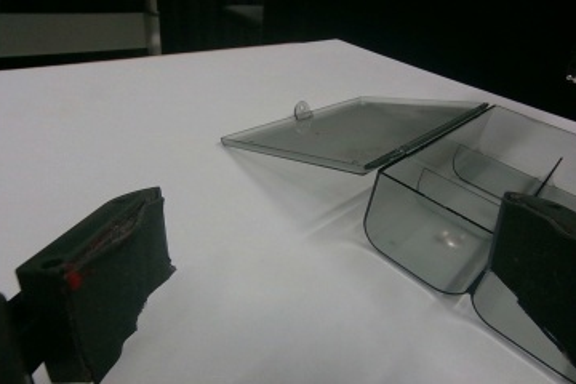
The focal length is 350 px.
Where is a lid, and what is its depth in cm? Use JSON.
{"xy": [344, 128], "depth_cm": 29.2}
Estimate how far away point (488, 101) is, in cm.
44.1
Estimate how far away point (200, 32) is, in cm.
192.6
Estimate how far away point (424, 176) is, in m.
0.230
